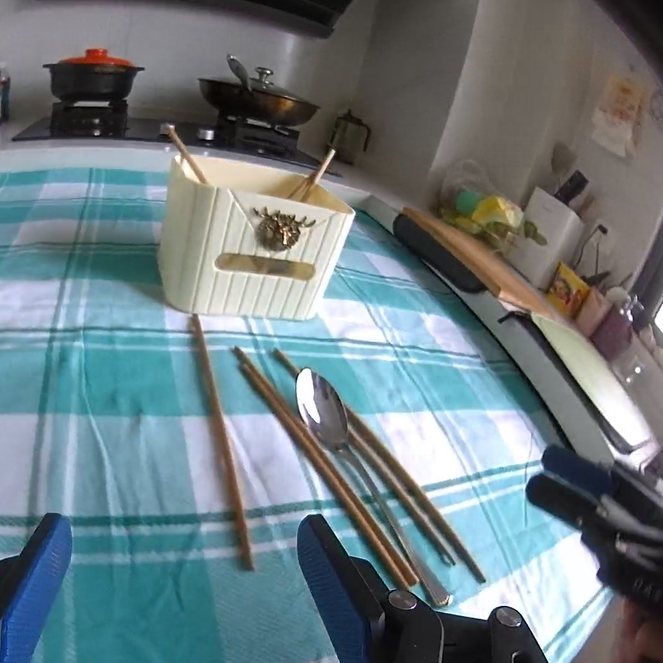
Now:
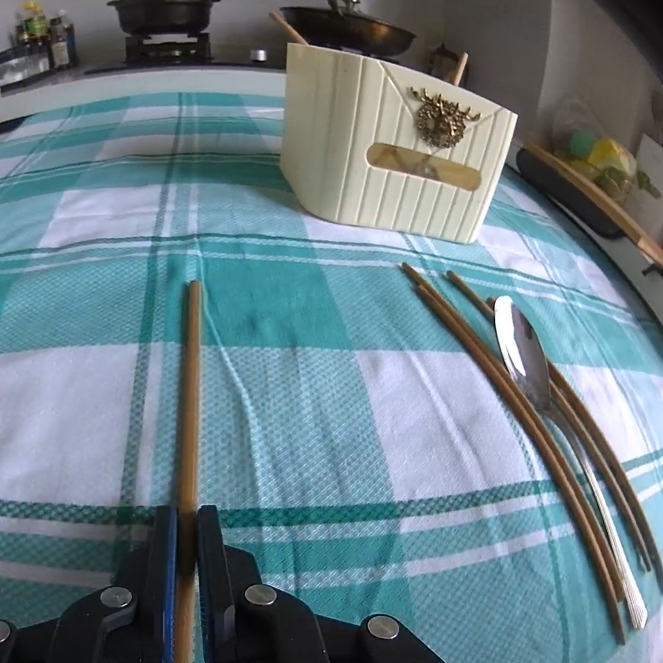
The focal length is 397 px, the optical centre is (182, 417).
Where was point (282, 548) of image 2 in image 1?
[122, 539]
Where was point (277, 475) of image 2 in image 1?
[121, 498]
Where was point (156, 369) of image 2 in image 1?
[49, 432]
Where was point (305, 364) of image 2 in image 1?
[145, 428]
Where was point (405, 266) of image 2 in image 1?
[236, 349]
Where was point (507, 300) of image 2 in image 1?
[309, 371]
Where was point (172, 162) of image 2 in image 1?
[73, 253]
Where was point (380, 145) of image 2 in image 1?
[226, 254]
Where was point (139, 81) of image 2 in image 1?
[58, 155]
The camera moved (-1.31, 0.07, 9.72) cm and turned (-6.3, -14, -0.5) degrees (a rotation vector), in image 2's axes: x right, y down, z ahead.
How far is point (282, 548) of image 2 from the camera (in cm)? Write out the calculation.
Same point in image 1: (122, 539)
Lens distortion: too large to triangulate
Depth ≈ 12.1 cm
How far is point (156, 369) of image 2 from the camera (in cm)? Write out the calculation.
Same point in image 1: (49, 432)
Lens distortion: small
With the camera's turn undone = (49, 432) rotated by (6.3, 14, 0.5) degrees = (151, 388)
Shift in y = 388 - 369 = 19 px
Pixels from centre = 388 - 417 = -29 px
Depth = (focal length · move down - pixels from centre · move ahead) / shift = (397 · 0.07 - (-29) · 9.72) / 19 = (27.79 - (-281.88)) / 19 = 309.67 / 19 = 16.3 cm
